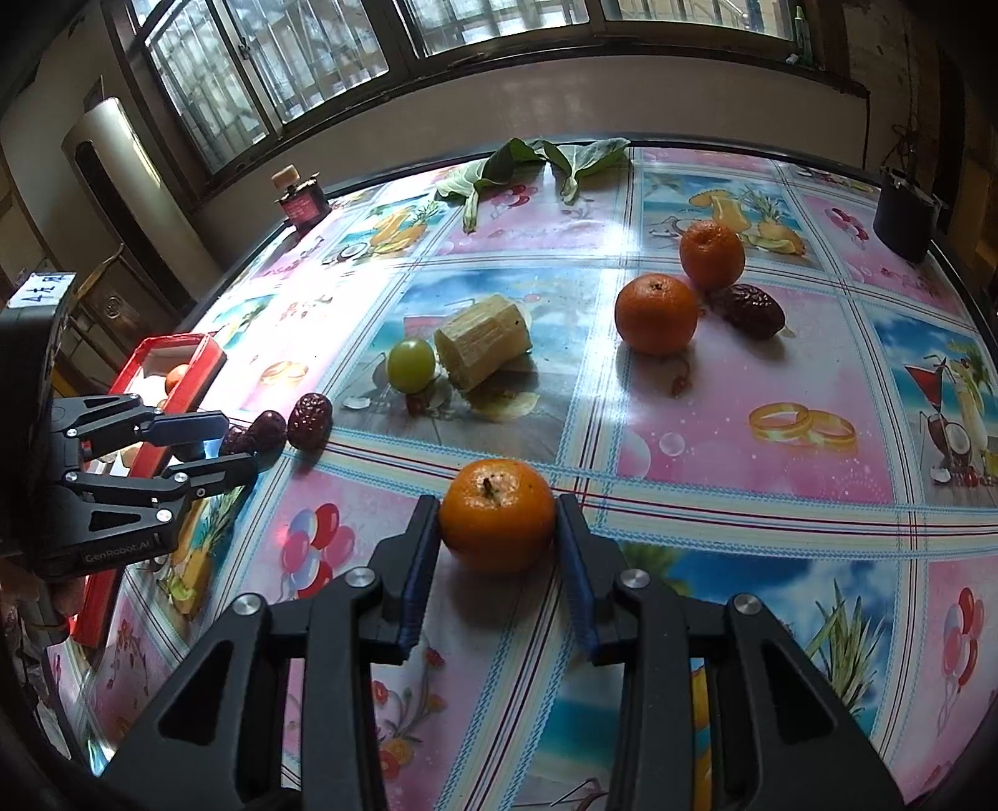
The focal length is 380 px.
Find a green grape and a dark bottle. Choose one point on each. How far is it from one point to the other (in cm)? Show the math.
Green grape: pixel (410, 359), depth: about 16.9 cm
Dark bottle: pixel (303, 201), depth: about 39.3 cm
Gap across the image: about 32.0 cm
Depth gap = 39.3 - 16.9 = 22.4 cm
Distance = sqrt(gap across the image^2 + depth gap^2) = sqrt(32.0^2 + 22.4^2) = 39.1 cm
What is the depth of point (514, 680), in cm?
9.9
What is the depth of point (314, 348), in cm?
23.4
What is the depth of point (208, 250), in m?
1.454
